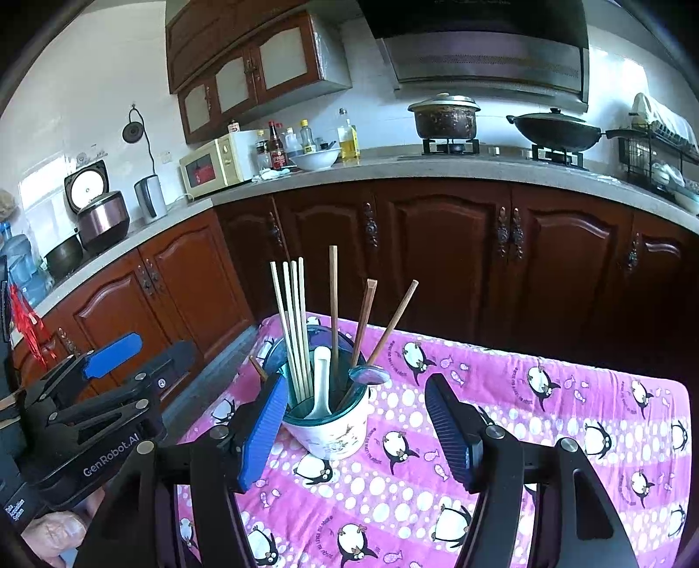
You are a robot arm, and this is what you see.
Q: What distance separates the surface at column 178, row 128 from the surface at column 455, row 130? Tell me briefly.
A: I get 163.1 cm.
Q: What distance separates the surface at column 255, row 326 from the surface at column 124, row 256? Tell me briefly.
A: I get 83.4 cm.
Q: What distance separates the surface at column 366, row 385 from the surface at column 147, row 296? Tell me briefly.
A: I get 103.0 cm.
